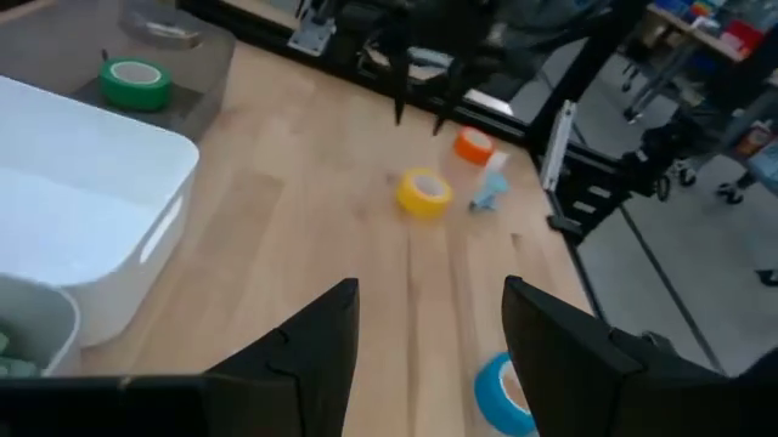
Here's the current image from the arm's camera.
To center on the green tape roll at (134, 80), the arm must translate left.
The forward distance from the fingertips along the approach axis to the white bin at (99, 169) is 19.5 centimeters.
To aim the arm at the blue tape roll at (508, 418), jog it 7.7 centimeters to the right and 18.5 centimeters down.
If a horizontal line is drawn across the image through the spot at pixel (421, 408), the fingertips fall above it.
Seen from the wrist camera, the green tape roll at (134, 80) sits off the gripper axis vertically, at 5.6 centimeters up.
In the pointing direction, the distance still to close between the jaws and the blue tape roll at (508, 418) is 13.1 centimeters.
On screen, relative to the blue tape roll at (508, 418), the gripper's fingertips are higher.
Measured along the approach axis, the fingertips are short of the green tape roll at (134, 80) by 31.1 centimeters.
